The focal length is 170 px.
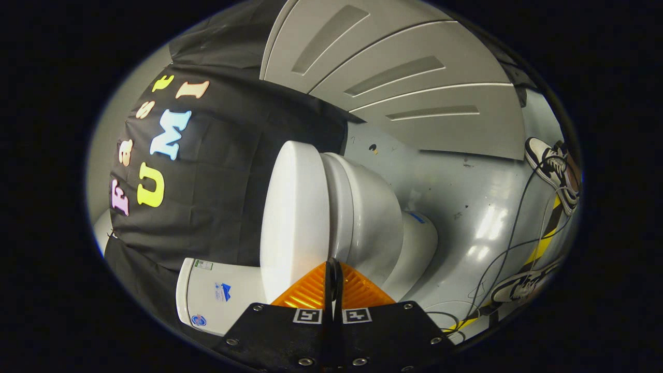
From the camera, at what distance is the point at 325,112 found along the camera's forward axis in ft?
3.10

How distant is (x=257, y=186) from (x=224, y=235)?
0.43 meters

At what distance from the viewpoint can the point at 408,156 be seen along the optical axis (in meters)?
0.50

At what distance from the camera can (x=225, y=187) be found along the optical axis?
32.79 inches

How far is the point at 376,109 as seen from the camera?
293mm

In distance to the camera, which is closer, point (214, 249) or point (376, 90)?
point (376, 90)

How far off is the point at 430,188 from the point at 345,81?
38.1cm

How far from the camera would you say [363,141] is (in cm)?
70.2

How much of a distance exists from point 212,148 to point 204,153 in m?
0.06

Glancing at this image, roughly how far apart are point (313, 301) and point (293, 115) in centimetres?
103.5

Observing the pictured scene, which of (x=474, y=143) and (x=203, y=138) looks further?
(x=203, y=138)

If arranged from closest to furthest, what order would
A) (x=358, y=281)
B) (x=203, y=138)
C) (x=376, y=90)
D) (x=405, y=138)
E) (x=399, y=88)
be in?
(x=358, y=281) → (x=399, y=88) → (x=376, y=90) → (x=405, y=138) → (x=203, y=138)

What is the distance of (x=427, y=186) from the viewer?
440mm

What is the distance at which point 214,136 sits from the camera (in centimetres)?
73.7

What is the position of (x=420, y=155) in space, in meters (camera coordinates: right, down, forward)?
(0.259, -0.133, 0.467)

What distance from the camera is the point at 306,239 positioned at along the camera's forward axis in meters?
0.13

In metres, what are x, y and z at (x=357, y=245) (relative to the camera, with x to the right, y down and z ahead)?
(0.020, 0.055, 0.149)
